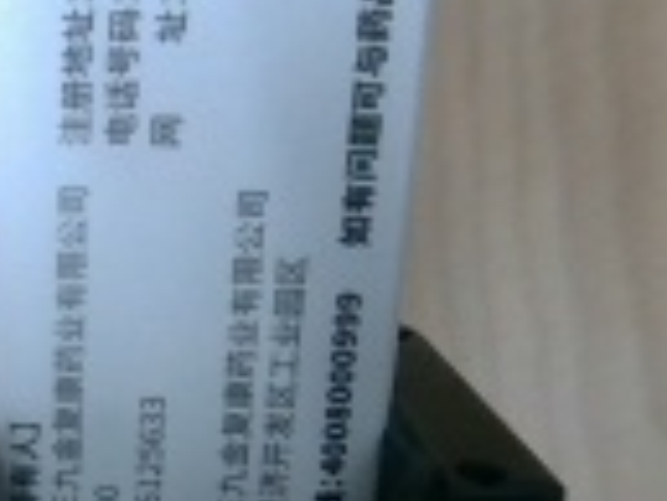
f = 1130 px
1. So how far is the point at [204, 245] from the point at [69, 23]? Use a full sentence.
Between the point at [204, 245] and the point at [69, 23], the distance is 17 mm.
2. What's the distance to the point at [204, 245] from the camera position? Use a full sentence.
The estimated depth of the point at [204, 245] from the camera is 77 mm.
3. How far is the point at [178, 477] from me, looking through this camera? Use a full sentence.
In this image, the depth of the point at [178, 477] is roughly 80 mm.
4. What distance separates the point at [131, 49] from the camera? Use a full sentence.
The point at [131, 49] sits 74 mm from the camera.
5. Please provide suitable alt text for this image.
A blurry close-up shows sideways Chinese print on a white item above a pale wooden surface.
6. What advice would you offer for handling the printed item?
Grip it gently to avoid creasing.
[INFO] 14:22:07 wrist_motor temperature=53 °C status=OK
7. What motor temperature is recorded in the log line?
53 °C
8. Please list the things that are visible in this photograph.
A white item printed with Chinese text, a dark gripper finger and a light wood-grain surface are visible.
